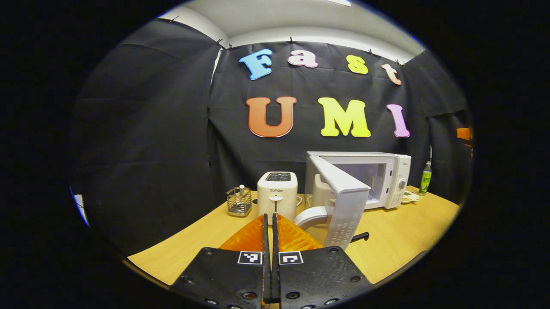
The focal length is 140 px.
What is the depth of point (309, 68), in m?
0.799
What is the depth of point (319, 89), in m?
0.800
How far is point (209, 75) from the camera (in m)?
0.782
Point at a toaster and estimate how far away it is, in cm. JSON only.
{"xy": [276, 193], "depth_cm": 38.0}
